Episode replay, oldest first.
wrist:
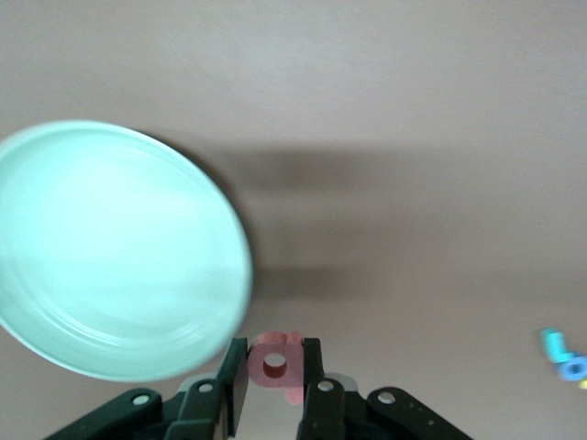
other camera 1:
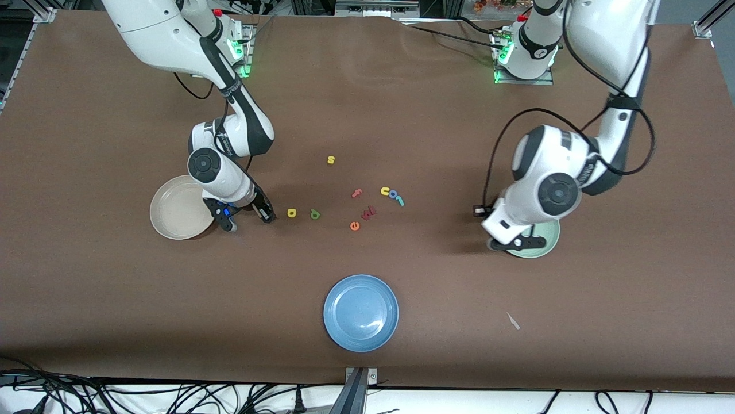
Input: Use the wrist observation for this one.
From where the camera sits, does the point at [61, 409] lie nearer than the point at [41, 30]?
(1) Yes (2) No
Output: 2
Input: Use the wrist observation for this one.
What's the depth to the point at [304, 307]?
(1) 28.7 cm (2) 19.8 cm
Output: 1
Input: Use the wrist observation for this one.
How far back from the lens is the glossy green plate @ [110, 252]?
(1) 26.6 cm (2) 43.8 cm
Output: 1
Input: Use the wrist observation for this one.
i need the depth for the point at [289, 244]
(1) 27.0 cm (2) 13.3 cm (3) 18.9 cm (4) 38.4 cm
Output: 1
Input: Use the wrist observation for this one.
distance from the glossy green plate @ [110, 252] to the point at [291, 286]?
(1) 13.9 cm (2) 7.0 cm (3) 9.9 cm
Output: 1
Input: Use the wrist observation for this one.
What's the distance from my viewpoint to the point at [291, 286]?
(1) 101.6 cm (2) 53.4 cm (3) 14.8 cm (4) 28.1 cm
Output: 4
